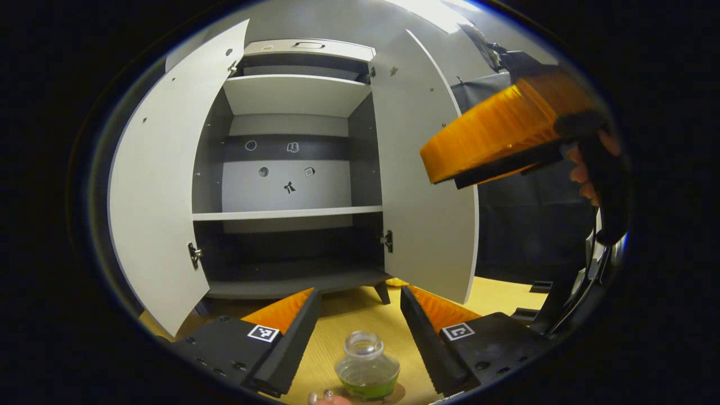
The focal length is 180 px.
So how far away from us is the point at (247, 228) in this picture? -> About 53.4 centimeters.
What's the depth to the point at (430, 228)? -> Maybe 30.7 centimeters.
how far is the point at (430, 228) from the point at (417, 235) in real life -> About 4.0 centimeters, straight-line.
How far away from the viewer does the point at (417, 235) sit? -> 34.0 centimeters, roughly.
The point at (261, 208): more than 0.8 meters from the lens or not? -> no
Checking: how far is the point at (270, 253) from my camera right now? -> That's 56.5 centimeters.
